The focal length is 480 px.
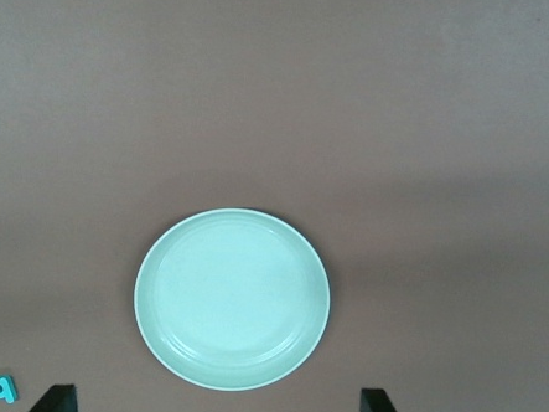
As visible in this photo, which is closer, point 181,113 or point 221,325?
point 181,113

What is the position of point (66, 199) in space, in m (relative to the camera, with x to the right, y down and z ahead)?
(-0.211, -0.007, 0.477)

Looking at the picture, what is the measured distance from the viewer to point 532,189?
502mm

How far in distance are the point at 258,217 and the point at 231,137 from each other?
84mm

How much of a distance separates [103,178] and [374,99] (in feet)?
0.917

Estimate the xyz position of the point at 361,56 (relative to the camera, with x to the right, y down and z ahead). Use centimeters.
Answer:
(8.2, -14.2, 46.7)

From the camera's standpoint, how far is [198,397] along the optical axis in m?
0.530

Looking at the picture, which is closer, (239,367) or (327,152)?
(327,152)

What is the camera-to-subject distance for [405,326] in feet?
1.721

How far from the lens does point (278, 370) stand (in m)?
0.511

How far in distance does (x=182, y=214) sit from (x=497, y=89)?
13.20 inches

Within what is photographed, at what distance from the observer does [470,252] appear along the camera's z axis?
1.681ft

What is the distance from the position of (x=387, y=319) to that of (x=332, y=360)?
7.5 centimetres

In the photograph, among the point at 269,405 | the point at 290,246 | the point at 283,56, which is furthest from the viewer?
the point at 269,405

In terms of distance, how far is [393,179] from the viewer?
1.614 feet

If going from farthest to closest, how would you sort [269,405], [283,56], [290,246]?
[269,405], [290,246], [283,56]

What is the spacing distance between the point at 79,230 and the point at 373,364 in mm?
349

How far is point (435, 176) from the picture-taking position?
1.622 feet

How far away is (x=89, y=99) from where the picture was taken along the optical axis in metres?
0.460

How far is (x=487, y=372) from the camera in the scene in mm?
543

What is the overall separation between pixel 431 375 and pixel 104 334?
366 mm

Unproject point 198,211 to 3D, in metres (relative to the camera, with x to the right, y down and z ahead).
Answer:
(-0.077, 0.006, 0.488)

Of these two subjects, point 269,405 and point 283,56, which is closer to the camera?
point 283,56
